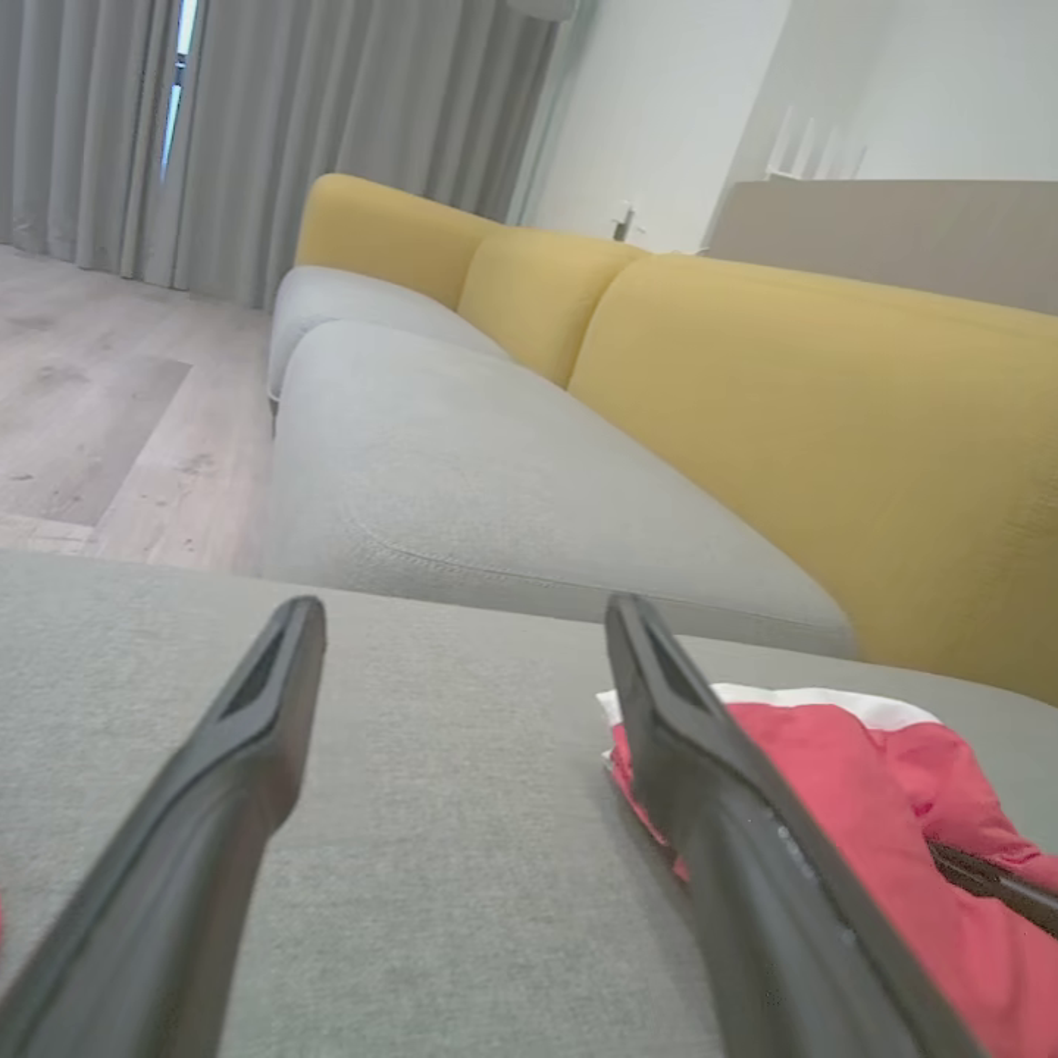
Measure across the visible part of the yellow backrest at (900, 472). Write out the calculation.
Real size ≈ 40.0 cm
Endpoints: (857, 634), (948, 299)
Size in pixels = √((948 - 857)² + (634 - 299)²) = 347 px
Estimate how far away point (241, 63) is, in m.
2.915
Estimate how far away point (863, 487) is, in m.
0.813
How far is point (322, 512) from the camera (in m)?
0.641
